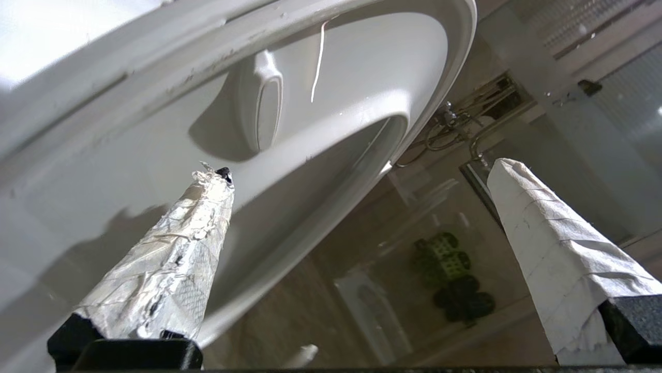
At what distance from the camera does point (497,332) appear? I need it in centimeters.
Maybe 147.1 centimeters.
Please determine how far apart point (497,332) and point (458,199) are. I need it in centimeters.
I'd say 60.5 centimeters.
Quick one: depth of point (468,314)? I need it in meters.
About 1.505 meters from the camera.
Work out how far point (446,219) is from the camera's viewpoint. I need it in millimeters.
Estimated at 1535 millimeters.
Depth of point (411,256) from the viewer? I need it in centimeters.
Roughly 158.0 centimeters.
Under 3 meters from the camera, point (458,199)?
Yes
